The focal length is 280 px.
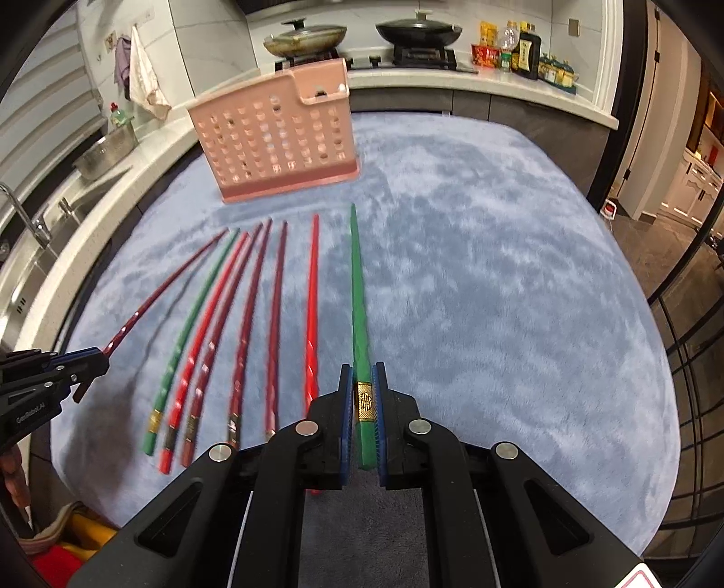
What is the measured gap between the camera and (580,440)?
126mm

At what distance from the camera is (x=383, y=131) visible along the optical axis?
1.301 feet

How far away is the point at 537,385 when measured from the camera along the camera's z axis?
154mm

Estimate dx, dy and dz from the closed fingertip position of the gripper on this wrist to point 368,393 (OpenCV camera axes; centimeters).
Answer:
(0.1, 0.3, -1.0)

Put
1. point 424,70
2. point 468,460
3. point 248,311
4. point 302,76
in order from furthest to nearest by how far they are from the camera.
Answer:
point 424,70
point 302,76
point 248,311
point 468,460

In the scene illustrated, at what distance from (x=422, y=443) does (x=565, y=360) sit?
0.16 m

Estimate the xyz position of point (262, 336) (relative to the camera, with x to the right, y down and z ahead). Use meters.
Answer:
(-0.076, 0.025, 0.201)

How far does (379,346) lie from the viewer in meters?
0.19

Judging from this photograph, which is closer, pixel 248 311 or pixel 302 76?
pixel 248 311

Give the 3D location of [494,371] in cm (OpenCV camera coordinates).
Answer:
(8.5, 4.3, 16.5)

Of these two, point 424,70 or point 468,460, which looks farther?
point 424,70

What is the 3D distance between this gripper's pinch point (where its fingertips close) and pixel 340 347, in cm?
6.3

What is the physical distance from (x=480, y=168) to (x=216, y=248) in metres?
0.32

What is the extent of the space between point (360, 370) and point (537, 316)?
14.3cm

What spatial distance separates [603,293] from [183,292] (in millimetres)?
396

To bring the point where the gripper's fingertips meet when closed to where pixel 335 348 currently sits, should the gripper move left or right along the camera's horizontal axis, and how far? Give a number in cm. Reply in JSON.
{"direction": "left", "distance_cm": 2.1}

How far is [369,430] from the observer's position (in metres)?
0.11

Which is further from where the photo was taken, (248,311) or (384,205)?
(384,205)

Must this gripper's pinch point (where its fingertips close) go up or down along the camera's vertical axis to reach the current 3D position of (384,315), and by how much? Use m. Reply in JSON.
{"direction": "up", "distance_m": 0.029}

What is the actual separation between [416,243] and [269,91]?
222mm

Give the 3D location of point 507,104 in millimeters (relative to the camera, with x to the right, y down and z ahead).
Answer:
(447, -620, 621)

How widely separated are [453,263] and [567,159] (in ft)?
3.20

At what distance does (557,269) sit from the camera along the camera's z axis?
7.94 inches

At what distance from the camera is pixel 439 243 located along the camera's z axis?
23.2 centimetres

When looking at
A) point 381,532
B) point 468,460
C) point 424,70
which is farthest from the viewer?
point 424,70

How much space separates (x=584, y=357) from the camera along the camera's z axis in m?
0.16

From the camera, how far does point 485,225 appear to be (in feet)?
0.78
